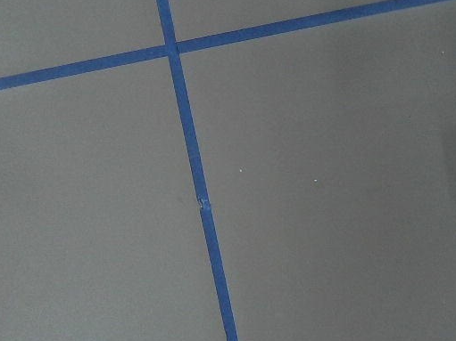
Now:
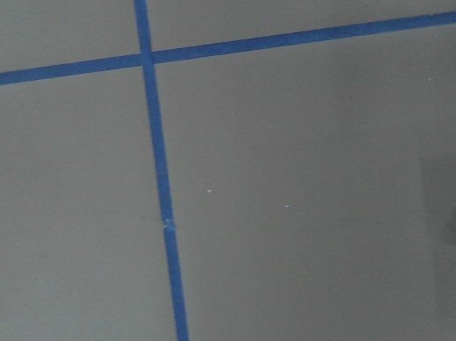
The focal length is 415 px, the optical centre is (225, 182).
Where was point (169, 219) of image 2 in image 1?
[205, 199]
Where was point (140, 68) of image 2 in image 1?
[166, 58]
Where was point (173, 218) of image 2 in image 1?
[208, 198]
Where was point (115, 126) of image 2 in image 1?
[146, 116]
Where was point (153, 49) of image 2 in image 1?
[177, 40]
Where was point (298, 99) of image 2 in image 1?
[319, 78]
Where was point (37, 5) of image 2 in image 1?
[65, 5]
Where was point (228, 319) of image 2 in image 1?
[265, 293]
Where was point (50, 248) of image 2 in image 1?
[91, 237]
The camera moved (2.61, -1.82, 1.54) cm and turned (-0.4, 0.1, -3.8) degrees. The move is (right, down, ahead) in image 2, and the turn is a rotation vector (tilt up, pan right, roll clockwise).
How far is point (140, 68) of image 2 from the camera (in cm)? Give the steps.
In image 1: (166, 58)
Lens distortion: small
Corrected for the turn = (166, 58) rotated by (0.4, -0.1, 3.8) degrees = (174, 51)
Parallax in x = 174 − 140 = 34 px
Pixels from centre = 174 − 225 = -51 px
Depth = (focal length × move right − pixels from centre × move ahead) / parallax = (415 × 2.61 − (-51) × 1.54) / 34 = (1083.15 − (-78.54)) / 34 = 1161.69 / 34 = 34.2 cm
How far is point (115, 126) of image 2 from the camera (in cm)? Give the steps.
In image 1: (146, 116)
Lens distortion: small
Corrected for the turn = (146, 116) rotated by (0.4, -0.1, 3.8) degrees = (150, 108)
Parallax in x = 150 − 115 = 35 px
Pixels from centre = 150 − 225 = -75 px
Depth = (focal length × move right − pixels from centre × move ahead) / parallax = (415 × 2.61 − (-75) × 1.54) / 35 = (1083.15 − (-115.5)) / 35 = 1198.65 / 35 = 34.2 cm
